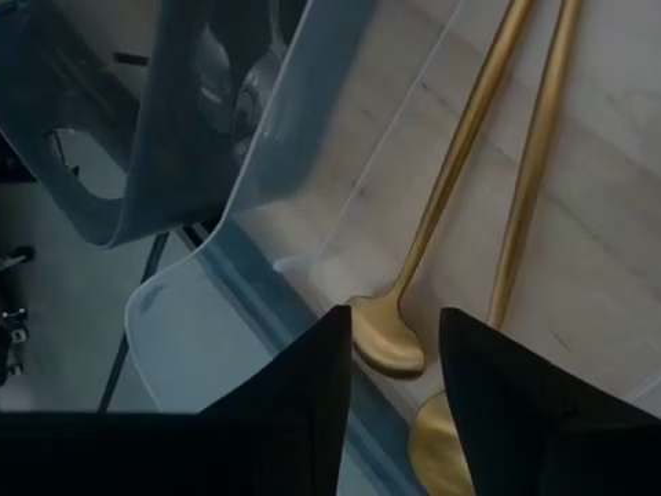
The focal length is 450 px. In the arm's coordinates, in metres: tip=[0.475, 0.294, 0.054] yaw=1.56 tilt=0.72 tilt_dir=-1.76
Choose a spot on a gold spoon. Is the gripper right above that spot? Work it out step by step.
Gold spoon: pixel (386, 342)
Going straight down, the gripper lands at: (495, 283)
Error right in the picture ≈ -0.033 m
Error up in the picture ≈ -0.024 m
Picture right, in the arm's axes = (cos(yaw), sin(yaw)) = (cos(1.56), sin(1.56)) = (0.011, 1.000)
Picture up, in the arm's axes = (-sin(yaw), cos(yaw)) = (-1.000, 0.011)
Move = error right × picture right + error up × picture up = -0.033 × (0.011, 1.000) + (-0.024) × (-1.000, 0.011) = (0.024, -0.033) m
Target = tip + move = (0.475, 0.294) + (0.024, -0.033) = (0.499, 0.261) m
Distance to move = √(0.024² + (-0.033)²) = 0.041 m
Lined up (within 0.02 m)? 0.041 ≥ 0.02, so no
